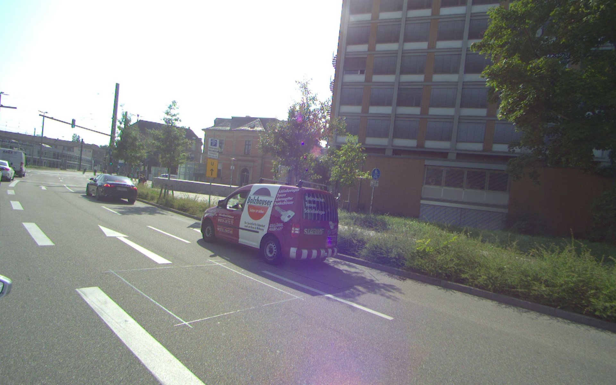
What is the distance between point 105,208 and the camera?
13.9 metres

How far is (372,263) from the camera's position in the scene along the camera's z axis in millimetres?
8124

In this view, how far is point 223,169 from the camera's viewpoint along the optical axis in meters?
58.2

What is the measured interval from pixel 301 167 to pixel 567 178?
19465 millimetres

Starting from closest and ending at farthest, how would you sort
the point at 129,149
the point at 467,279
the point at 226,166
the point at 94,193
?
the point at 467,279 → the point at 94,193 → the point at 129,149 → the point at 226,166

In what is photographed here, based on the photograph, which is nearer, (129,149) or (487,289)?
(487,289)

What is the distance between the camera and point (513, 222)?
68.8ft

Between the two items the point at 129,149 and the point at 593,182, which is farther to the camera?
the point at 129,149

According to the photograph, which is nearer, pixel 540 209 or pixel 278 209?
pixel 278 209

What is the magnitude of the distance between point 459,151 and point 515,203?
14.1 m

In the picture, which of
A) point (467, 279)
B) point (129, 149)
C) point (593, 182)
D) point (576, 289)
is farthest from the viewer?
point (129, 149)

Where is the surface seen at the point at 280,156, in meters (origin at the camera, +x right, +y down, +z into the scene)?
(-1.04, -1.57, 11.47)

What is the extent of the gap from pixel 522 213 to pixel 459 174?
4.74 metres

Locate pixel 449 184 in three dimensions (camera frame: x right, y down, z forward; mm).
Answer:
(10462, -1217, 23683)

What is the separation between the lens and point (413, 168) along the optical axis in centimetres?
2448

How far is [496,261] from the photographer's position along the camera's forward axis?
6.73 meters

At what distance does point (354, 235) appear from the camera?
9652 mm

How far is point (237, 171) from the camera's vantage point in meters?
56.2

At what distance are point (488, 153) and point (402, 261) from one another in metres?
31.2

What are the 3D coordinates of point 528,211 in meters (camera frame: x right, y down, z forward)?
(14.51, 0.69, 20.94)

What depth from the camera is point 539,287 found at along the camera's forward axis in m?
6.01

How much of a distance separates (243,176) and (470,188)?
1762 inches

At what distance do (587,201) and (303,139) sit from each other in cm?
2076
